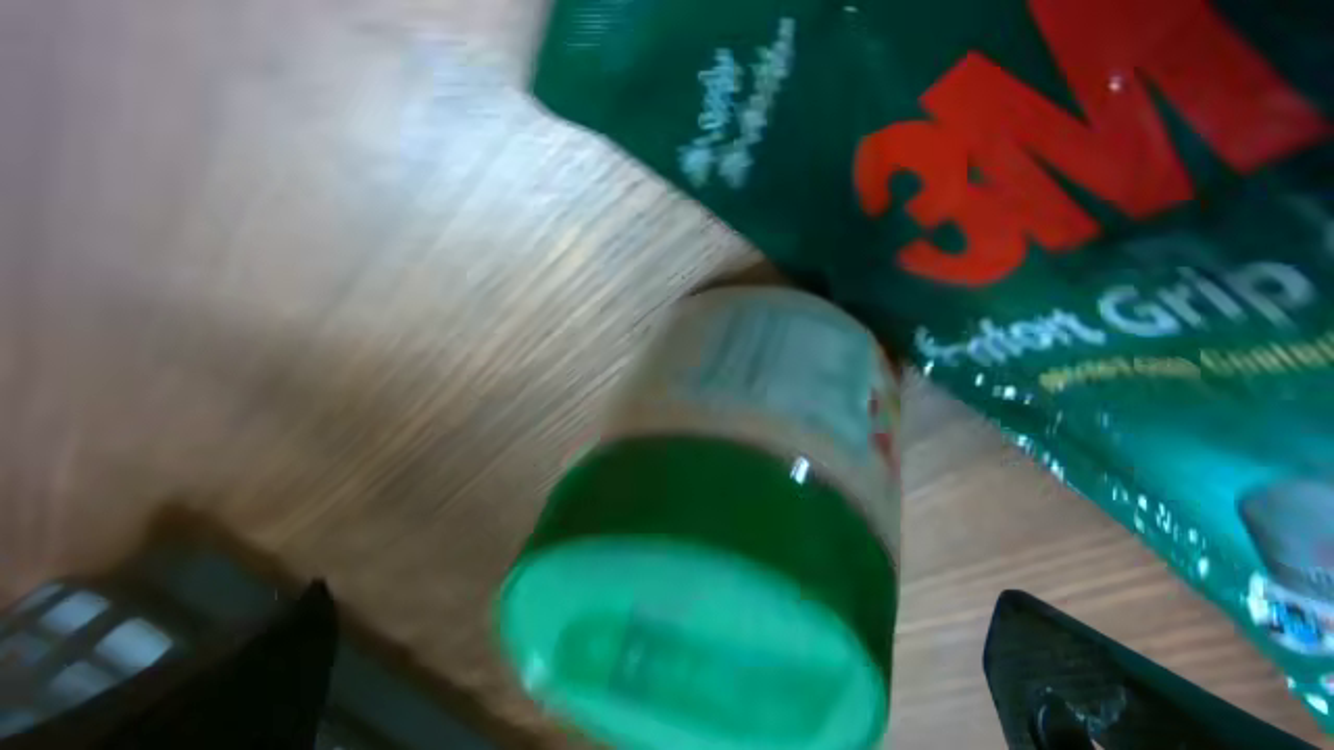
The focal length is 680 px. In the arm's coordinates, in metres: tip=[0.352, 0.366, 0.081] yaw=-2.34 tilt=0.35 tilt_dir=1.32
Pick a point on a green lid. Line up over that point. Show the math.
Green lid: at (709, 563)
Spot straight below the gripper: (674, 580)
Gap right in the image ≈ 0.006 m
Gap up in the image ≈ 0.006 m
Image right, in the arm's axes = (cos(yaw), sin(yaw)) = (cos(-2.34), sin(-2.34)) = (-0.696, -0.718)
Image up, in the arm's axes = (-sin(yaw), cos(yaw)) = (0.718, -0.696)
Move = gap right × image right + gap up × image up = 0.006 × (-0.696, -0.718) + 0.006 × (0.718, -0.696) = (0.000, -0.008) m
New position = tip + move = (0.352, 0.366) + (0.000, -0.008) = (0.352, 0.358) m
Distance to move = √(0.000² + (-0.008)²) = 0.008 m
Lined up to begin with (within 0.02 m)? 0.008 < 0.02, so yes
